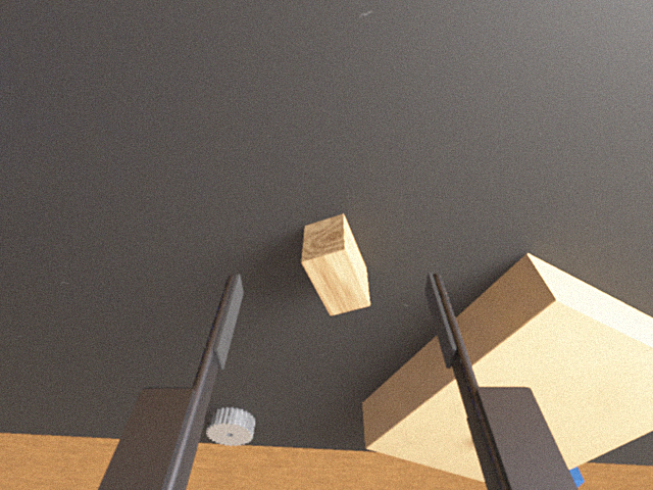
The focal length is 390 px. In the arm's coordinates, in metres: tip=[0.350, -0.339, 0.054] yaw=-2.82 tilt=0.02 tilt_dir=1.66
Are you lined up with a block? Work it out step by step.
Block: pixel (335, 265)
Where the gripper would land: (333, 132)
Error right in the picture ≈ 0.001 m
Error up in the picture ≈ -0.076 m
Picture right, in the arm's axes = (cos(yaw), sin(yaw)) = (cos(-2.82), sin(-2.82)) = (-0.949, -0.316)
Picture up, in the arm's axes = (-sin(yaw), cos(yaw)) = (0.316, -0.949)
Move = error right * picture right + error up * picture up = 0.001 * (-0.949, -0.316) + (-0.076) * (0.316, -0.949) = (-0.025, 0.072) m
Target = tip + move = (0.350, -0.339) + (-0.025, 0.072) = (0.325, -0.267) m
Length of the move = sqrt((-0.025)^2 + 0.072^2) = 0.076 m
Lined up (within 0.02 m)? 0.076 >= 0.02, so no
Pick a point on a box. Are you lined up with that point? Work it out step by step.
Box: pixel (537, 348)
Where the gripper would land: (333, 132)
Error right in the picture ≈ 0.158 m
Error up in the picture ≈ -0.154 m
Picture right, in the arm's axes = (cos(yaw), sin(yaw)) = (cos(-2.82), sin(-2.82)) = (-0.949, -0.316)
Picture up, in the arm's axes = (-sin(yaw), cos(yaw)) = (0.316, -0.949)
Move = error right * picture right + error up * picture up = 0.158 * (-0.949, -0.316) + (-0.154) * (0.316, -0.949) = (-0.199, 0.096) m
Target = tip + move = (0.350, -0.339) + (-0.199, 0.096) = (0.151, -0.243) m
Length of the move = sqrt((-0.199)^2 + 0.096^2) = 0.221 m
Lined up (within 0.02 m)? 0.221 >= 0.02, so no
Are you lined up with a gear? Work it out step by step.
Gear: pixel (231, 427)
Where the gripper would land: (333, 132)
Error right in the picture ≈ -0.118 m
Error up in the picture ≈ -0.338 m
Picture right, in the arm's axes = (cos(yaw), sin(yaw)) = (cos(-2.82), sin(-2.82)) = (-0.949, -0.316)
Picture up, in the arm's axes = (-sin(yaw), cos(yaw)) = (0.316, -0.949)
Move = error right * picture right + error up * picture up = -0.118 * (-0.949, -0.316) + (-0.338) * (0.316, -0.949) = (0.005, 0.358) m
Target = tip + move = (0.350, -0.339) + (0.005, 0.358) = (0.355, 0.019) m
Length of the move = sqrt(0.005^2 + 0.358^2) = 0.358 m
Lined up (within 0.02 m)? 0.358 >= 0.02, so no
